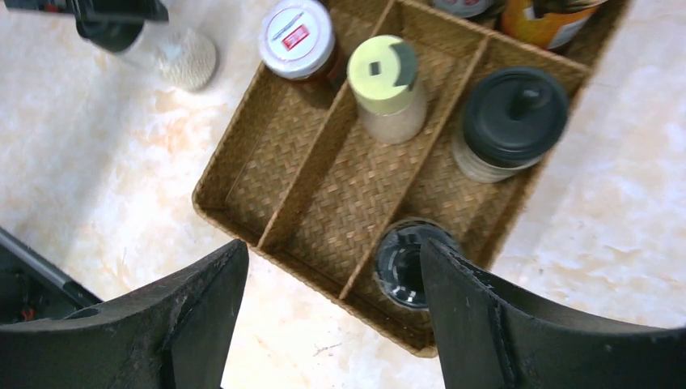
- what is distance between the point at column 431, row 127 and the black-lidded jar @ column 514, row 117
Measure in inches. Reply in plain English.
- Estimated: 5.0 inches.
